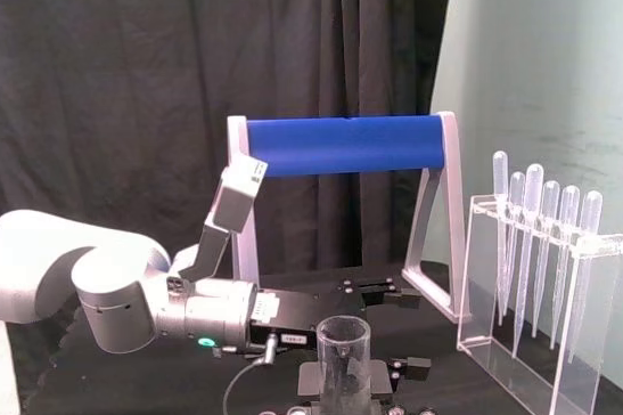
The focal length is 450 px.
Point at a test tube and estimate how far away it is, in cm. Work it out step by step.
Position in the image: (343, 335)
Endpoints: (320, 392), (371, 390)
Apparent size = √((371 − 320)² + (392 − 390)²) = 51 px
Actual size ≈ 1.7 cm
Distance = focal length × actual size / apparent size = 450 × 1.7 / 51 = 15.0 cm
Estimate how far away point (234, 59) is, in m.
1.12
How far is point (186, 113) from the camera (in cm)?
115.8
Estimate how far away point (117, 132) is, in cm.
117.1
